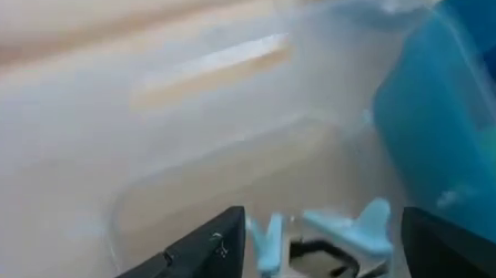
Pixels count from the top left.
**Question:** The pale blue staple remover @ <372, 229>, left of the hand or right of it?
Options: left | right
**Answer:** right

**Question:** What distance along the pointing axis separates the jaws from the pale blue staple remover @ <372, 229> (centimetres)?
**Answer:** 1.4 centimetres.

